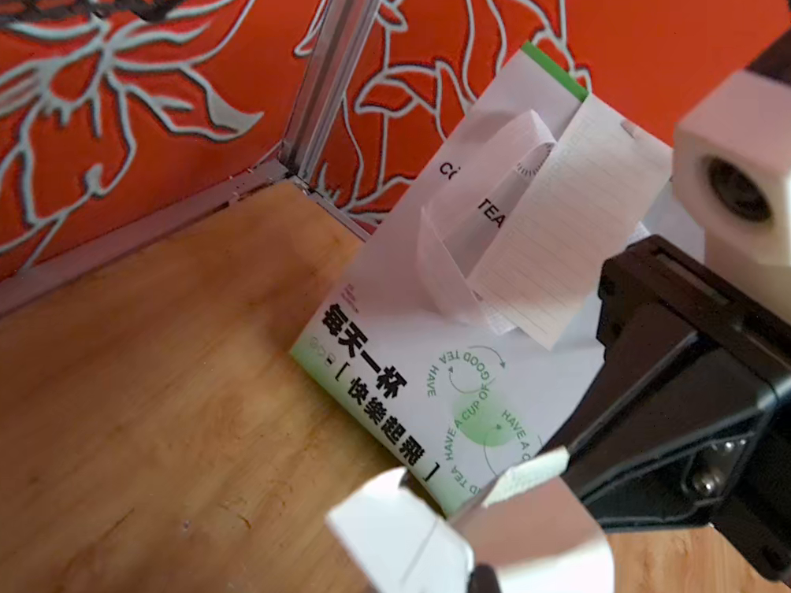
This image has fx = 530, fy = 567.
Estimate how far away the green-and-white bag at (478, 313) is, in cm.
33.9
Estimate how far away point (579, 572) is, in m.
0.111
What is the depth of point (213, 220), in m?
0.482
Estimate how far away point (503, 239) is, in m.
0.349
